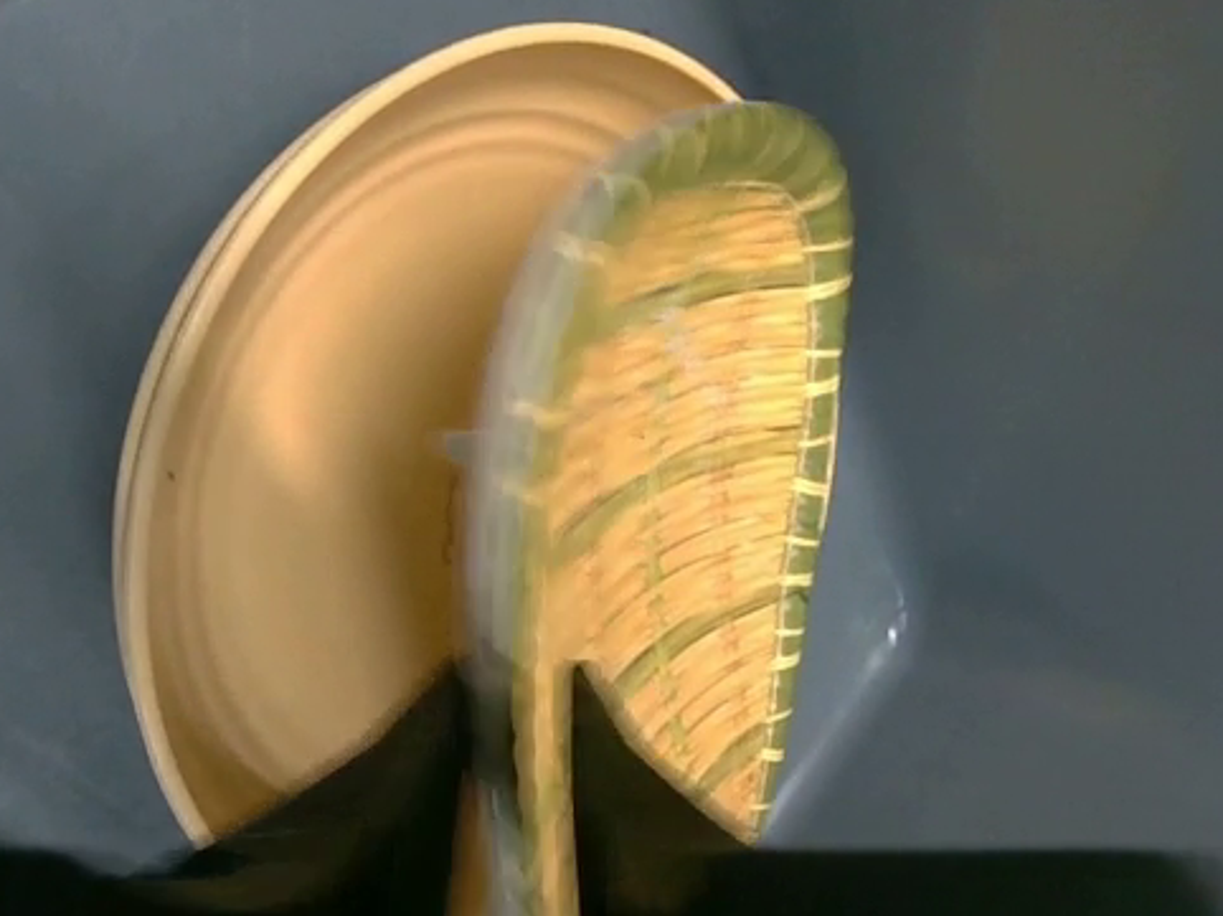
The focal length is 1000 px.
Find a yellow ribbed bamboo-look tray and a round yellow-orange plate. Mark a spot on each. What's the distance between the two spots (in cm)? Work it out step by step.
Yellow ribbed bamboo-look tray: at (699, 455), depth ≈ 21.3 cm
Round yellow-orange plate: at (293, 480), depth ≈ 20.5 cm
Difference in the image plane ≈ 8.5 cm
Depth difference = 21.3 − 20.5 = 0.8 cm
Distance = √(difference in the image plane² + depth difference²) = √(8.5² + 0.8²) = 8.5 cm
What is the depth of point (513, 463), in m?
0.13
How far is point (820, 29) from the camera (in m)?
0.23
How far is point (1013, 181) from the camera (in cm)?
23.2
